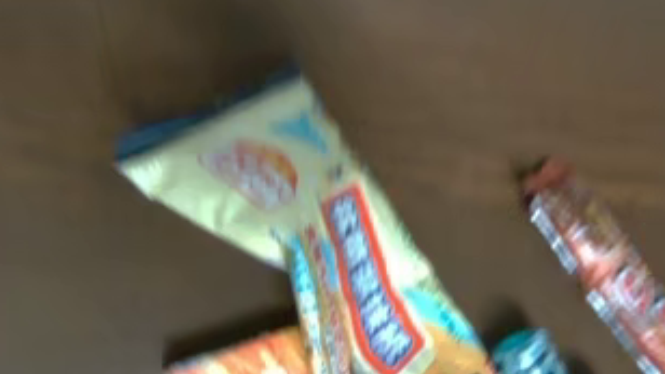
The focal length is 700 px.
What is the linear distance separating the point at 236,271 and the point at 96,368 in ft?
0.254

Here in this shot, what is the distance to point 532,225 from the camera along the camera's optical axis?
40.8 centimetres

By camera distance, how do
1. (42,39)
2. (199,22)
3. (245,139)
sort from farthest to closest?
(199,22), (42,39), (245,139)

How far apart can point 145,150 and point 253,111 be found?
0.186 ft

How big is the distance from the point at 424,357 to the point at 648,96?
0.262 m

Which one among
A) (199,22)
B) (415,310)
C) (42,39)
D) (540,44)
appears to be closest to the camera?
(415,310)

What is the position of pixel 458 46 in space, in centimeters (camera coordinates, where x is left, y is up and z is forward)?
(-7.7, 8.5, 42.5)

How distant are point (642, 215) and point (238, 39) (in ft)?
0.884

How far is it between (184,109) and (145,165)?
9.5 centimetres

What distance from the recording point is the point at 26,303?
32.0cm

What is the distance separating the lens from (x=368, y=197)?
1.063 feet

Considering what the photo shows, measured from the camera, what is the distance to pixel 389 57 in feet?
1.341

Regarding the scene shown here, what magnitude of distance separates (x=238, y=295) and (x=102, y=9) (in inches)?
6.34

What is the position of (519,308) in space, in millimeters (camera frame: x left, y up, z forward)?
(-106, -68, 390)

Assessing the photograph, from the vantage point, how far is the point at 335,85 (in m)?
0.393

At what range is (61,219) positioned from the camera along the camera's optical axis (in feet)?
1.094

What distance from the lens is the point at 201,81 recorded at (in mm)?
371

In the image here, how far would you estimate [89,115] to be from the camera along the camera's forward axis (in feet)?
1.149

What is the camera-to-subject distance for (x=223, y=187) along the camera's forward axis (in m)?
0.283

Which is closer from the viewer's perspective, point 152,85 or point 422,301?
point 422,301

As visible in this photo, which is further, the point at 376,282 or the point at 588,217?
the point at 588,217

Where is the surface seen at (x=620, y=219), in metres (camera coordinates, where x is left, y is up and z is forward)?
(-0.180, -0.020, 0.427)

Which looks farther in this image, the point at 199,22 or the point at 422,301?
the point at 199,22
